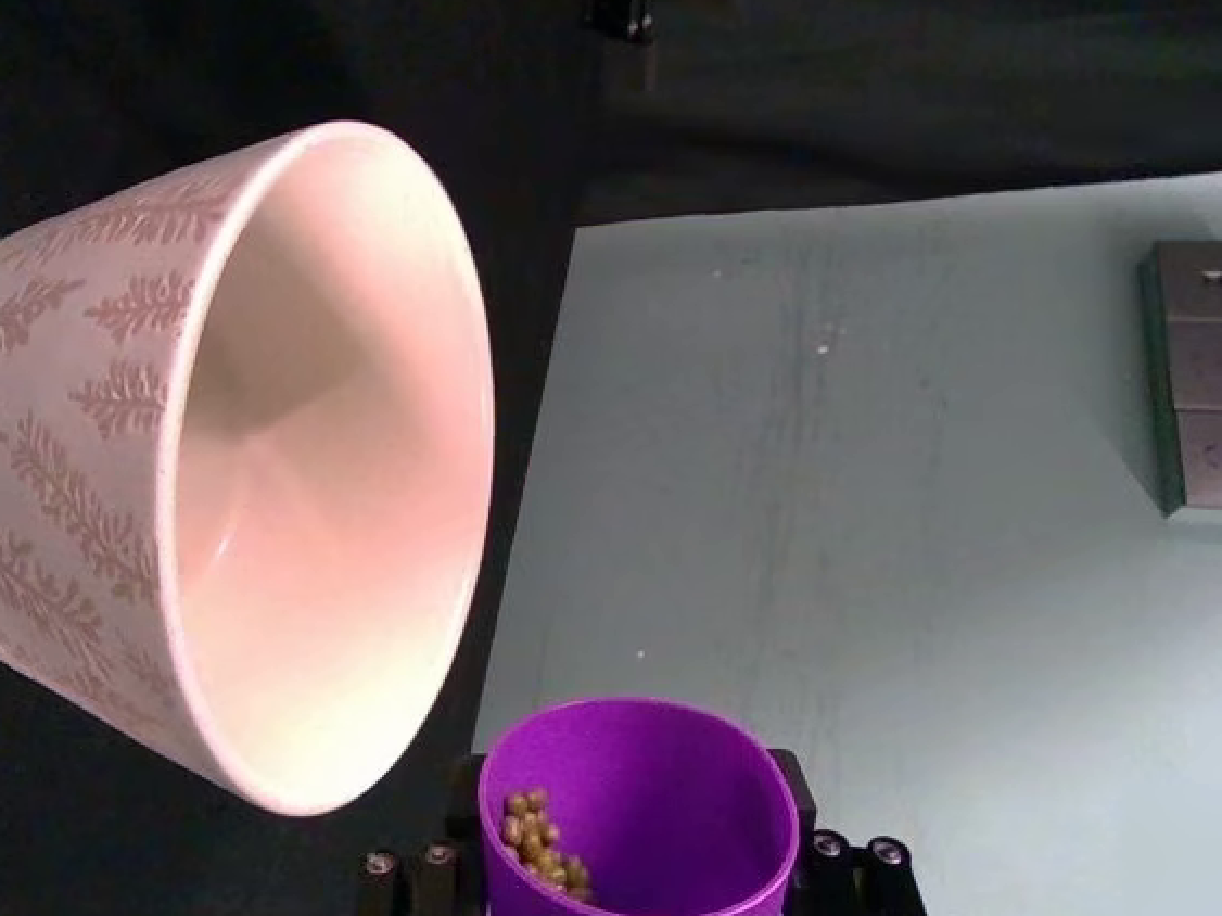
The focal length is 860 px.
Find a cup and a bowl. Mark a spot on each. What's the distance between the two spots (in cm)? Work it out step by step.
Cup: pixel (632, 819), depth ≈ 16.2 cm
Bowl: pixel (200, 450), depth ≈ 22.2 cm
Difference in the image plane ≈ 12.9 cm
Depth difference = 22.2 - 16.2 = 6.0 cm
Total distance = √(difference in the image plane² + depth difference²) = √(12.9² + 6.0²) = 14.2 cm
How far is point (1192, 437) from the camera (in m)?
0.71
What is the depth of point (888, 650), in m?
0.72
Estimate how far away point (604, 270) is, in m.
0.93
